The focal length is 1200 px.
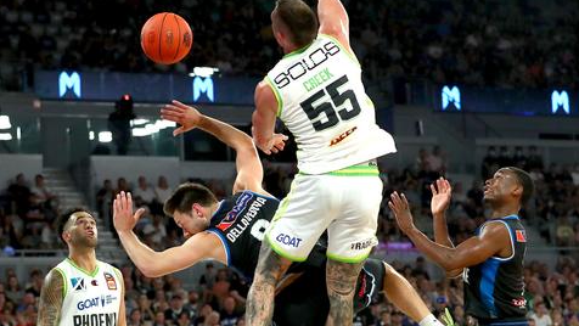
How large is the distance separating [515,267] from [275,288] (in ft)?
6.47

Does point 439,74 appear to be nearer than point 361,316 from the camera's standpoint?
No

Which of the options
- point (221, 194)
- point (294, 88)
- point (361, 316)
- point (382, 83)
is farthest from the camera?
point (382, 83)

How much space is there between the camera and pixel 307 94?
7.46 m

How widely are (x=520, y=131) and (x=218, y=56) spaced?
8.35m

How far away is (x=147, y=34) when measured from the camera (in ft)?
30.7

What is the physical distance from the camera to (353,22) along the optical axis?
32427 mm

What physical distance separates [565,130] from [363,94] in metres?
25.4

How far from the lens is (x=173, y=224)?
73.3 feet

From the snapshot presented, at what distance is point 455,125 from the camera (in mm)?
29903

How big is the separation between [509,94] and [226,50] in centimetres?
744

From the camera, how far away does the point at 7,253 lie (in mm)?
20399

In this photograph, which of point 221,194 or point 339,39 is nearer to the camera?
point 339,39

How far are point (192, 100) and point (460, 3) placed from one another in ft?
38.3

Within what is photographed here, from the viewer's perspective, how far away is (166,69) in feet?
89.2

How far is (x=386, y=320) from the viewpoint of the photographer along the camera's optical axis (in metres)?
18.1

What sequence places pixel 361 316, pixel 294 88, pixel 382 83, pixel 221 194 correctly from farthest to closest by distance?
pixel 382 83
pixel 221 194
pixel 361 316
pixel 294 88

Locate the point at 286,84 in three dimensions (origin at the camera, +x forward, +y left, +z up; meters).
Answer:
(7.47, 0.02, 0.49)

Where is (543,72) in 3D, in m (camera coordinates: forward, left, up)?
(32.56, -6.83, 2.44)

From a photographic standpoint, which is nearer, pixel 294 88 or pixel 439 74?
pixel 294 88

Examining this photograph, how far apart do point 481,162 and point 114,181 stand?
974cm

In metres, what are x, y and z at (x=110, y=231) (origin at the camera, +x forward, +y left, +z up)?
(23.60, 3.53, -1.35)

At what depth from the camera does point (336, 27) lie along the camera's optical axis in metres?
7.69
